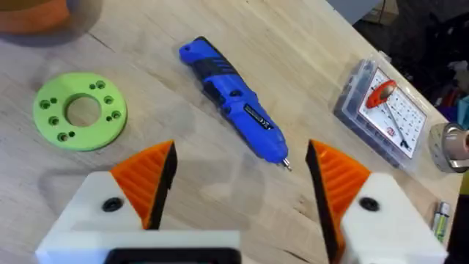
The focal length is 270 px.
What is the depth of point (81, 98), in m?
0.31
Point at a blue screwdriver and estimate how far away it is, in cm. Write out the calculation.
Pixel: (234, 99)
Endpoints: (188, 43), (289, 164)
Apparent size = √((289 - 188)² + (164 - 43)²) = 158 px
Actual size ≈ 22.1 cm
Distance = focal length × actual size / apparent size = 270 × 22.1 / 158 = 37.8 cm
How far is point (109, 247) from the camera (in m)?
0.09
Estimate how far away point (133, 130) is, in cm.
33.3
